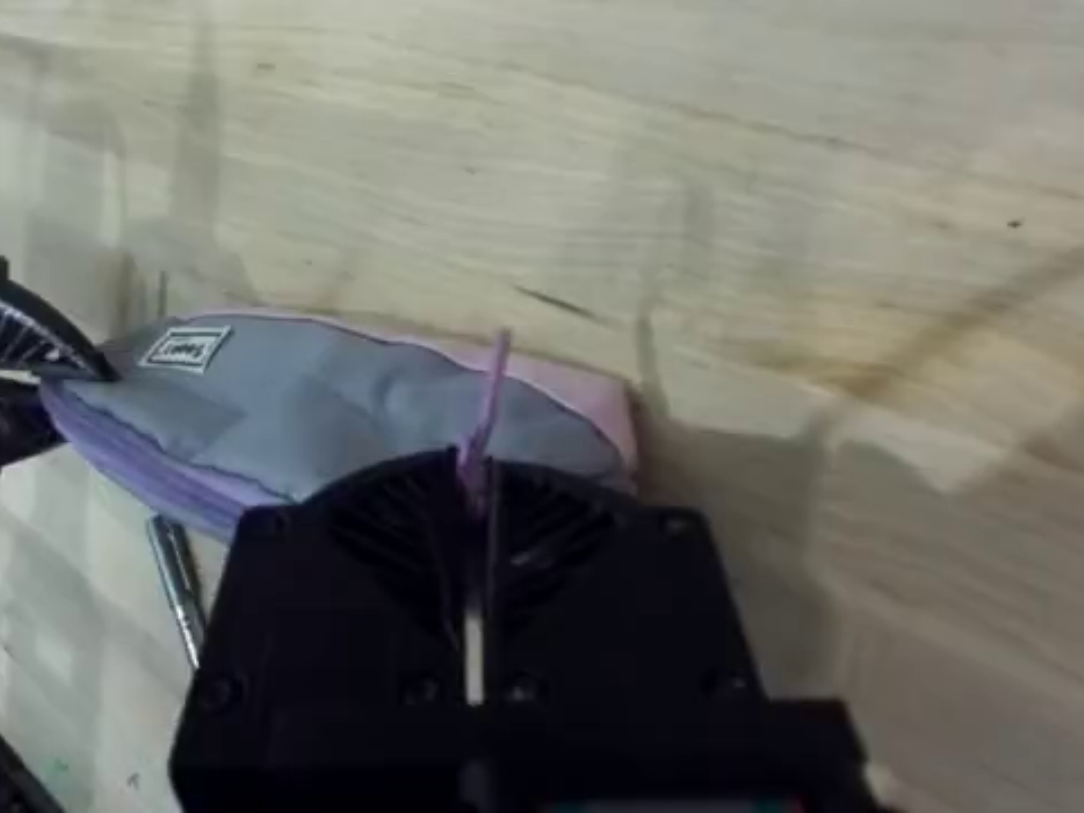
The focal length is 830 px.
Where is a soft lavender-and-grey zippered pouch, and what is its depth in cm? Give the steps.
Location: (263, 403)
Endpoints: (73, 444), (603, 376)
Size in the image = sqrt((603 - 73)**2 + (444 - 376)**2) = 534 px
Physical size ~ 17.2 cm
Depth = focal length * physical size / size in the image = 830 * 17.2 / 534 = 26.7 cm
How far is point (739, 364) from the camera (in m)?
0.240
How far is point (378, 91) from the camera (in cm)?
31.7
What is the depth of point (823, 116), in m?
0.223
